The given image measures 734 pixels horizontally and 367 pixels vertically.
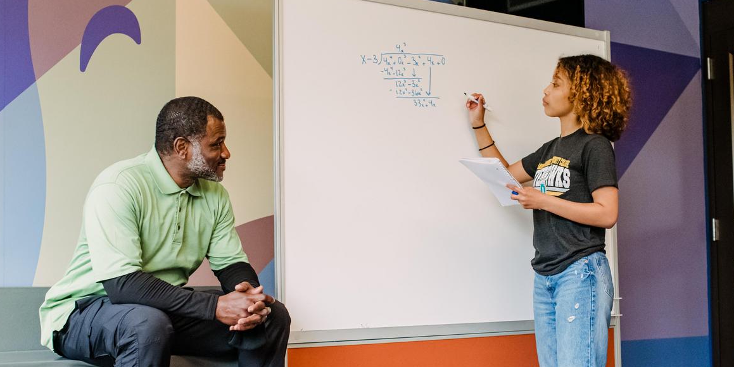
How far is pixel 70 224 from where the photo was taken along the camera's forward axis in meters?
2.33

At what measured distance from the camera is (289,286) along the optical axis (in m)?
2.03

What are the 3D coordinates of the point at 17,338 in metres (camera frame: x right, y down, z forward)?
(-1.09, 0.48, 2.00)

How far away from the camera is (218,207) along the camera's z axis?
1.98 meters

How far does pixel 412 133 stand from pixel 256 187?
0.72 meters

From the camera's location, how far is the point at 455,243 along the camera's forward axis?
231 cm

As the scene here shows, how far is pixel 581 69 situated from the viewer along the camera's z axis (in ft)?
6.86

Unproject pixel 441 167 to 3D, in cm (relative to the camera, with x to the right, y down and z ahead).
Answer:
(27, -6, 231)

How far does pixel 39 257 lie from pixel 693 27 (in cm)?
343

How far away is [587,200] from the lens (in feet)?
6.49

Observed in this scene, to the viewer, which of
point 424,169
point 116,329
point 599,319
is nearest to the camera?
point 116,329

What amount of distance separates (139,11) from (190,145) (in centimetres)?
87

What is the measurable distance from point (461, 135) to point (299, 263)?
0.78 m

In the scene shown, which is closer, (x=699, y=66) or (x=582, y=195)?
(x=582, y=195)

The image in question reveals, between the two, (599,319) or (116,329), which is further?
(599,319)

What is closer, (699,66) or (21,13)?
(21,13)

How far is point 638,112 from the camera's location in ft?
11.1

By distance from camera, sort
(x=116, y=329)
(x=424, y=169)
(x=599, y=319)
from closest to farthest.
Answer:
(x=116, y=329) < (x=599, y=319) < (x=424, y=169)

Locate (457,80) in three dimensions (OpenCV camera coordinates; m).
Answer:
(0.33, -0.38, 2.36)

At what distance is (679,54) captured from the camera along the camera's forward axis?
351cm

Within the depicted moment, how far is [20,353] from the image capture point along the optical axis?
194cm

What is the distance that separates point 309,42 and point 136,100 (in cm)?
77

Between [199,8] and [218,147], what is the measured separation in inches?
35.1
